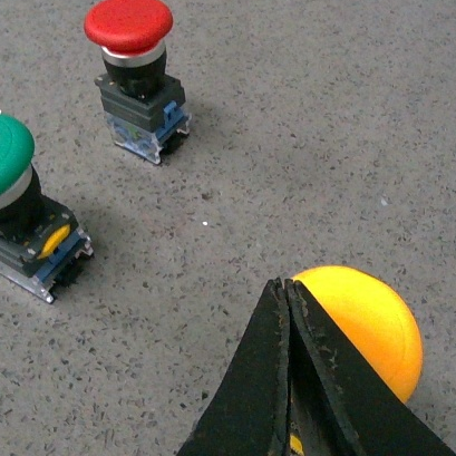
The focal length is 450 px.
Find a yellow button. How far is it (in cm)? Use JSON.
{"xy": [371, 335], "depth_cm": 10.6}
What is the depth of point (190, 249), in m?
0.210
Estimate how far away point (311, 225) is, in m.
0.219
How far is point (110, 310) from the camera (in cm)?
19.0
